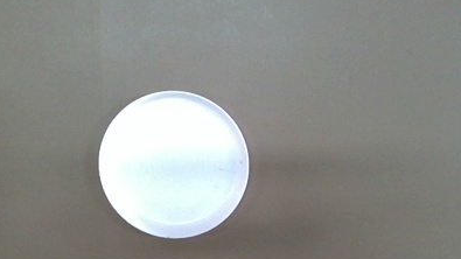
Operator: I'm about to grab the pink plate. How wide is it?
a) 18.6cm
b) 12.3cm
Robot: a
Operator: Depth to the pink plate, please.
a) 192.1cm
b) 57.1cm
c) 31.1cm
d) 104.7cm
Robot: b
